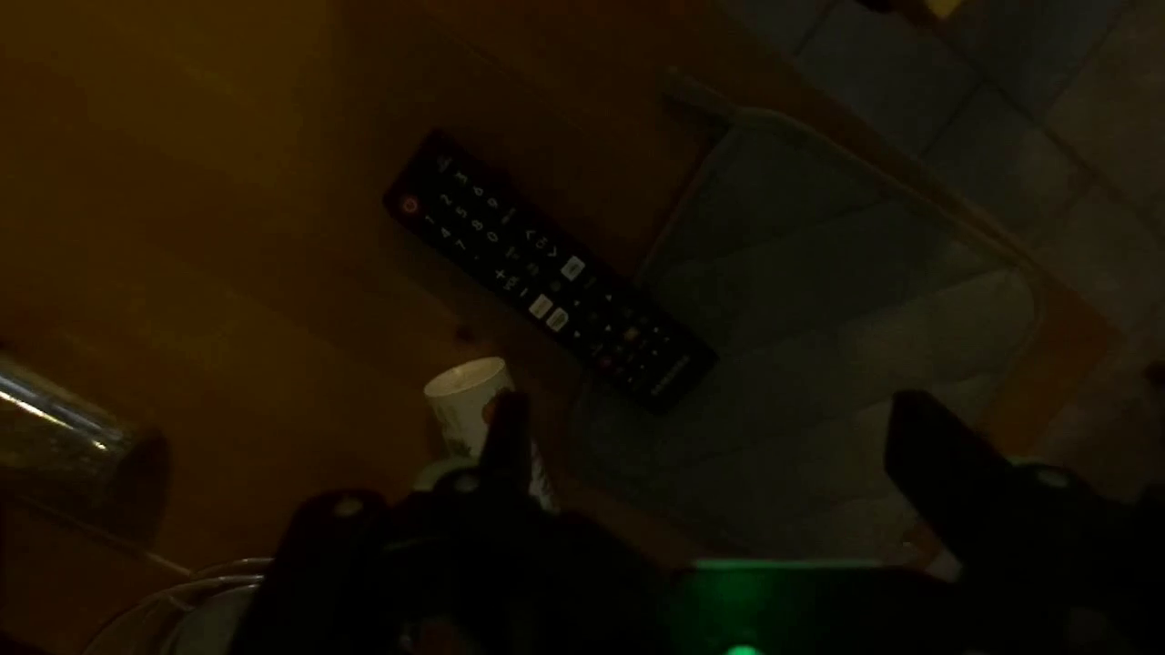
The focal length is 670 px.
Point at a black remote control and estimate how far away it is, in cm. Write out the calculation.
Location: (550, 271)
Endpoints: (406, 164), (694, 387)
Size in pixels = sqrt((694 - 406)^2 + (387 - 164)^2) = 364 px
True size: about 17.3 cm
Depth = focal length * true size / size in pixels = 670 * 17.3 / 364 = 31.8 cm
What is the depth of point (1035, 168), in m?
1.219
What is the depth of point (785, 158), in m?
0.318
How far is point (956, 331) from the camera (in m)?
0.351
